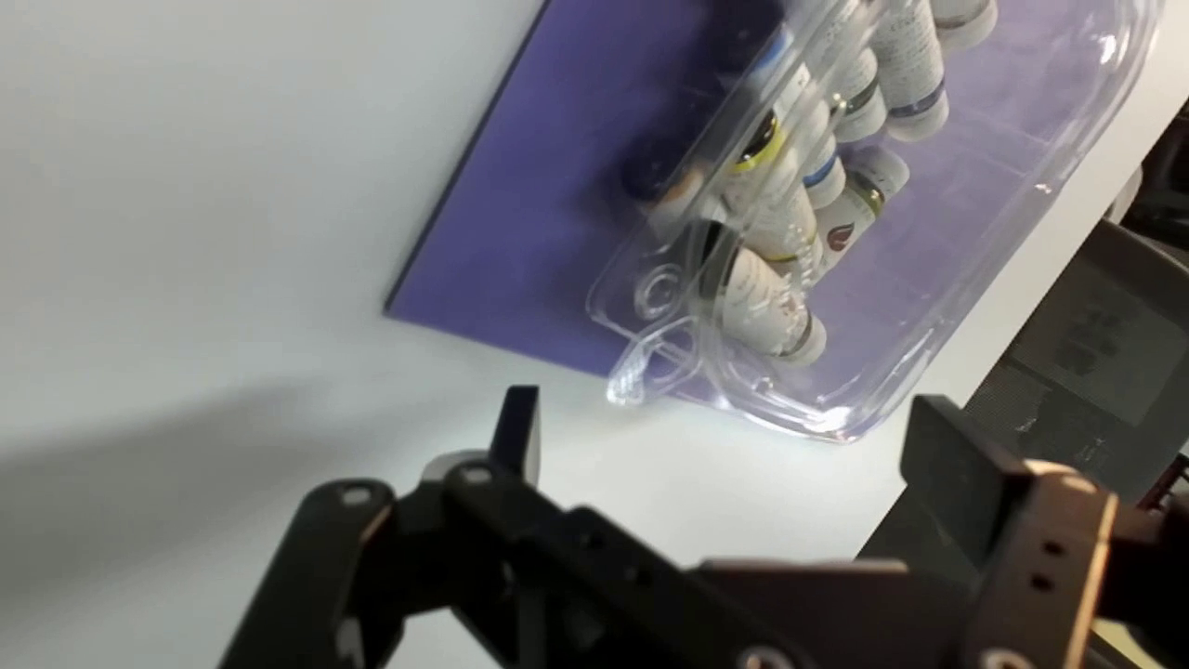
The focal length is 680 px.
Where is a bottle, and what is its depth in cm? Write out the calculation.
Location: (877, 175)
Endpoints: (824, 237), (893, 153)
Apparent size = sqrt((893 - 824)^2 + (237 - 153)^2) = 109 px
True size: about 4.1 cm
Distance from the camera = focal length * true size / apparent size = 680 * 4.1 / 109 = 25.6 cm
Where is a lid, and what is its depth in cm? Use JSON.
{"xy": [918, 126], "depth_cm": 25.3}
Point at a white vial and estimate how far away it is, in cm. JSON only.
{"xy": [976, 29], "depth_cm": 24.2}
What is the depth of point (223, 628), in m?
0.228
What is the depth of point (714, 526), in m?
0.392
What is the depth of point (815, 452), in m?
0.414
